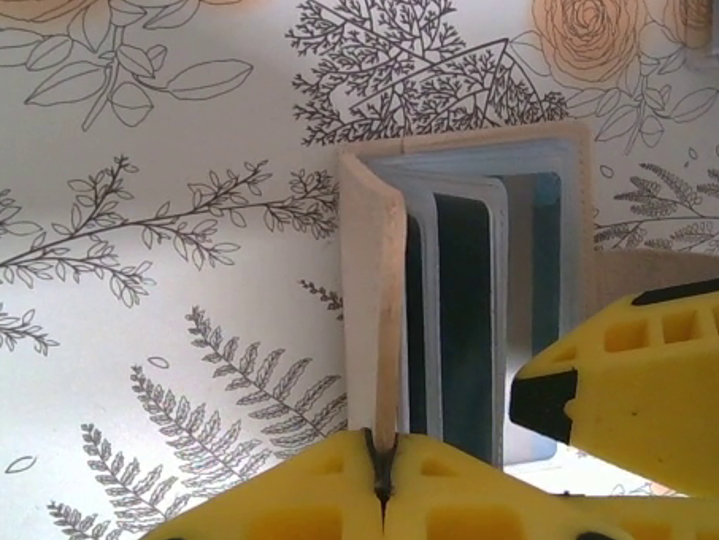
Q: Can you tell how far the holder at pixel (469, 304) is from the camera?
A: Seen from the camera, the holder at pixel (469, 304) lies at a depth of 164 millimeters.
Q: Is the gap between the camera and the surface at (713, 421) smaller than 200 millimeters?
A: Yes
Q: For my depth test, please say which of the surface at (551, 524) and the surface at (519, 34) is the farther object.
A: Out of the surface at (551, 524) and the surface at (519, 34), the one further from the camera is the surface at (519, 34).
Q: Which sits closer to the camera, the surface at (421, 483) or the surface at (81, 477), in this frame?
A: The surface at (421, 483) and the surface at (81, 477) differ in depth, and the closer of them is the surface at (421, 483).
